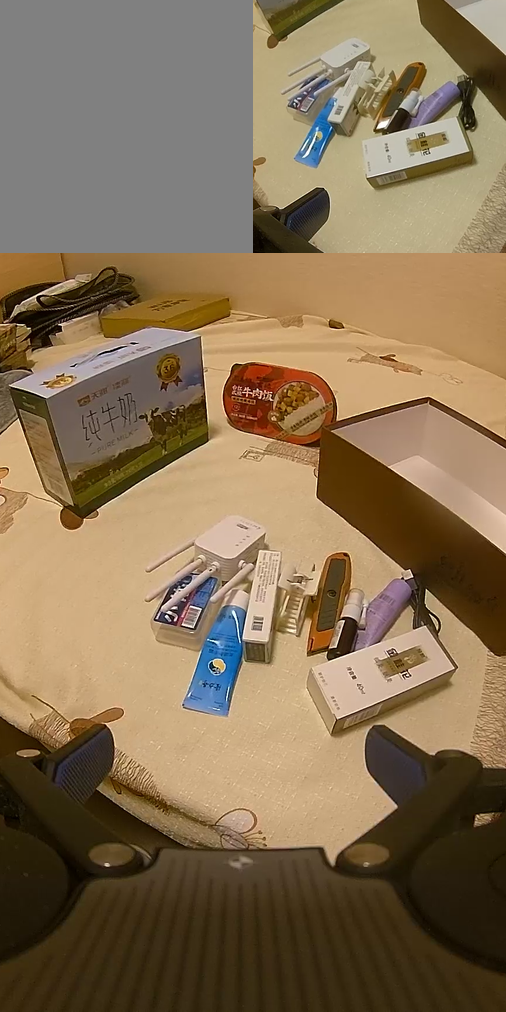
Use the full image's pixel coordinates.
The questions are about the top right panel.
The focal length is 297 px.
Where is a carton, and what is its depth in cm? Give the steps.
Location: (418, 153)
Opposite edges: (363, 166), (468, 138)
Size in the image = sqrt((468 - 363)^2 + (166 - 138)^2) = 109 px
Physical size: about 14.6 cm
Depth = focal length * physical size / size in the image = 297 * 14.6 / 109 = 39.8 cm
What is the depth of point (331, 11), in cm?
68.3
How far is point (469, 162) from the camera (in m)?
0.415
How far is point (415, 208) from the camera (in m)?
0.387
